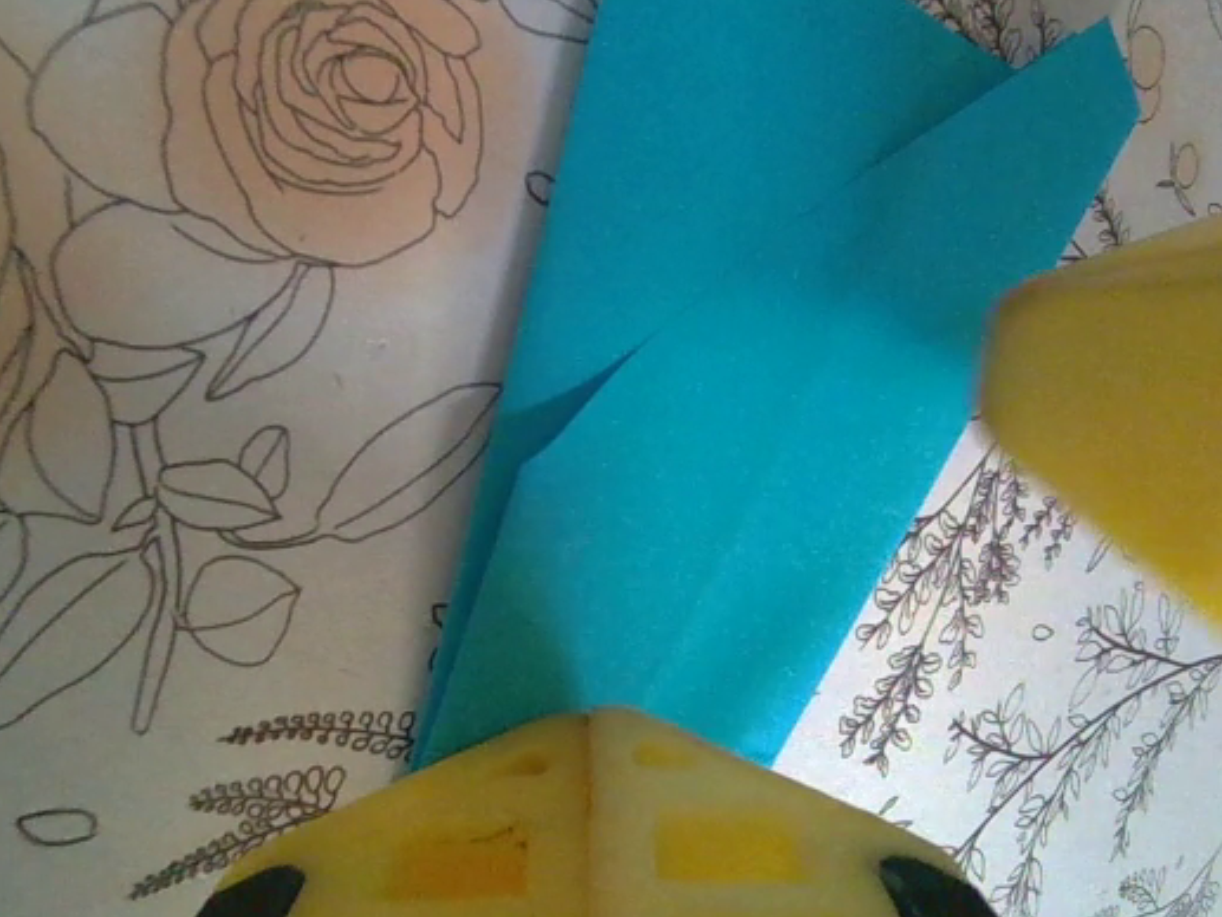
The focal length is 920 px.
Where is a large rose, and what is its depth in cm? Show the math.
Position in the image: (306, 100)
Edge pixels: (115, 16), (477, 166)
Size in pixels = √((477 − 115)² + (166 − 16)²) = 392 px
Real size ≈ 3.0 cm
Distance from the camera = focal length × real size / size in pixels = 920 × 3.0 / 392 = 7.0 cm
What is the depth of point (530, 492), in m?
0.09
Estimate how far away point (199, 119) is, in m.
0.07
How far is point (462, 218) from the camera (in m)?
0.08
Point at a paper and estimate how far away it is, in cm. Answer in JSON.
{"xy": [778, 261], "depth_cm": 9.8}
